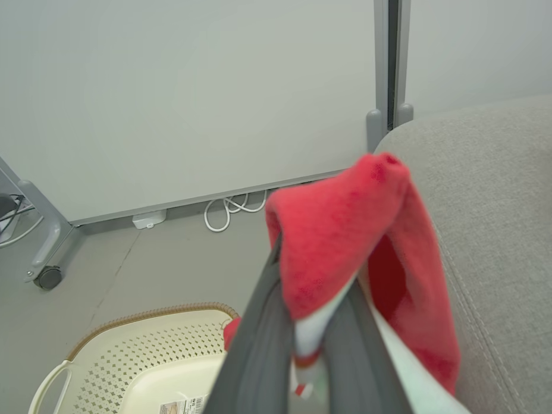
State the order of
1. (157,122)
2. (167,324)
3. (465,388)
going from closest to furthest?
(465,388), (167,324), (157,122)

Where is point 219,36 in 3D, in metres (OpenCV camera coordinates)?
(-0.116, -0.352, 0.608)

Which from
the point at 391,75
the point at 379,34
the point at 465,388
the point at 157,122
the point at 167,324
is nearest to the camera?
the point at 465,388

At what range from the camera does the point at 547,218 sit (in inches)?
8.57

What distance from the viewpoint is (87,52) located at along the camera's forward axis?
631 mm

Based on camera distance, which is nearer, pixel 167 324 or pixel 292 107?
pixel 167 324

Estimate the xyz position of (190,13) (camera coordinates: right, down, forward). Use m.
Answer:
(-0.169, -0.381, 0.583)

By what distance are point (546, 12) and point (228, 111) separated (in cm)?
74.4

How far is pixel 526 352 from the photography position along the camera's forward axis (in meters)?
0.17

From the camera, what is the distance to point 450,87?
661mm

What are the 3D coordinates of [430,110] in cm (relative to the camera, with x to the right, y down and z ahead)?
(39.9, -25.1, 70.3)

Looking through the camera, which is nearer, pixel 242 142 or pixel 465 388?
pixel 465 388

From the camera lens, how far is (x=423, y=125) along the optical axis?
402mm

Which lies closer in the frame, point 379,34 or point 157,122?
point 379,34

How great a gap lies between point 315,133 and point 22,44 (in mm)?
649

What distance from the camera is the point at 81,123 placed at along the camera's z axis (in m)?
0.73

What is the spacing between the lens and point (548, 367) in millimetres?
158

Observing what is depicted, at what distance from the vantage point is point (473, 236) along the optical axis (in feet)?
0.79

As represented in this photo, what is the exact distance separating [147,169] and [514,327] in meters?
0.84

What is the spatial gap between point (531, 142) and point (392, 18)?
0.43m

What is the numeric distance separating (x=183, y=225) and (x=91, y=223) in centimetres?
35.2

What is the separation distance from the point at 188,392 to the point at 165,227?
0.52 metres

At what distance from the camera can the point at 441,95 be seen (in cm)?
67.7
